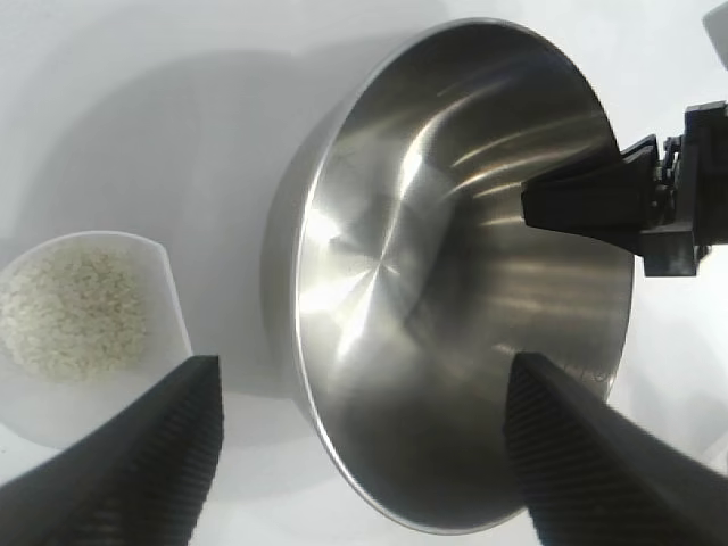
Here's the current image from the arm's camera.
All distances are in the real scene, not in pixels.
Operator: Straight-line distance, the point at [256, 43] to the point at [660, 352]? Roughly is fine. Use a full sentence.
Robot: The 3D distance between the point at [256, 43] and the point at [660, 352] comes to 0.34 m.
Operator: Estimate depth: the point at [366, 510]. Roughly is fine. Use a full sentence.
Robot: The estimated depth of the point at [366, 510] from the camera is 0.33 m.
Operator: how about the point at [660, 352], is it farther than 0.3 m from the camera
Return a boolean.
Robot: true
Operator: I want the depth gap: how far behind the point at [628, 440] is the point at [256, 43]? Roughly is fine. Use a full sentence.
Robot: The range offset of the point at [256, 43] beyond the point at [628, 440] is 0.20 m.
